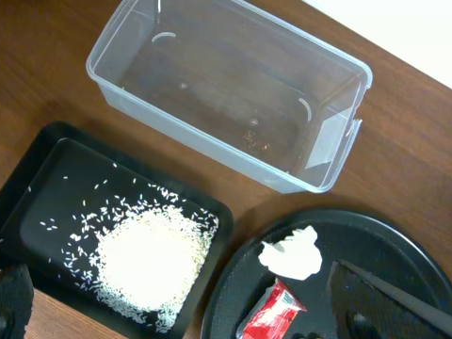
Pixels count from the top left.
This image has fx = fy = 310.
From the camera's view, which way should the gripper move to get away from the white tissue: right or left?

Left

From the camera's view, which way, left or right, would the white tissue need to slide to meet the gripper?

Left

